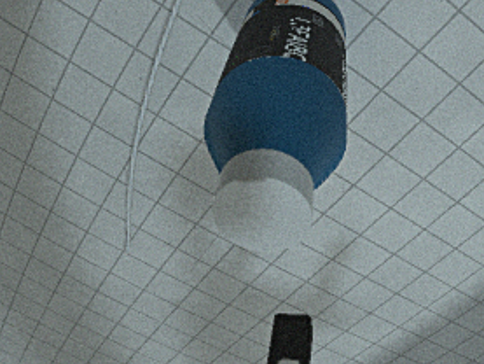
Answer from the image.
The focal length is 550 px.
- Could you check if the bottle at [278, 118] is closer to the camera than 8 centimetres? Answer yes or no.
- no
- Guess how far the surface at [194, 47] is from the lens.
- around 27.7 centimetres
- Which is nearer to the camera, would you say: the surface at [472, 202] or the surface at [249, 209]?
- the surface at [249, 209]
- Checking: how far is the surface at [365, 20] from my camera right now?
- around 25.3 centimetres
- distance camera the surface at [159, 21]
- around 27.0 centimetres
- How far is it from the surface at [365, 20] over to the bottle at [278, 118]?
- around 11.3 centimetres
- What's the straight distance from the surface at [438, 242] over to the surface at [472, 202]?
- around 3.9 centimetres
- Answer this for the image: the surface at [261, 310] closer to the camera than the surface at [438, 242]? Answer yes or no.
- no
